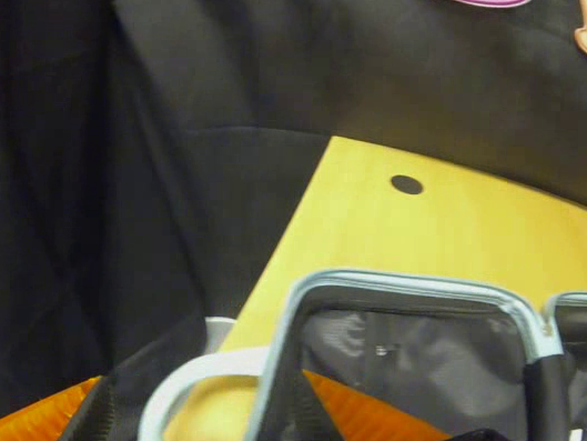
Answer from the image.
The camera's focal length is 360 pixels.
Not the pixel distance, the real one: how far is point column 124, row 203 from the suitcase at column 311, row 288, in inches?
18.1 in.
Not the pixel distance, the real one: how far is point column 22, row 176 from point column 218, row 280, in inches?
23.0 in.
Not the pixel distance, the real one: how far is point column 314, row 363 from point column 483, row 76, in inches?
21.0 in.
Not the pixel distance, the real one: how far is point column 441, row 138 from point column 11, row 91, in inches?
25.6 in.
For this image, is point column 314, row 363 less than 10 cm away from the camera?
No.
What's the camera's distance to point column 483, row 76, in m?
0.472 m.
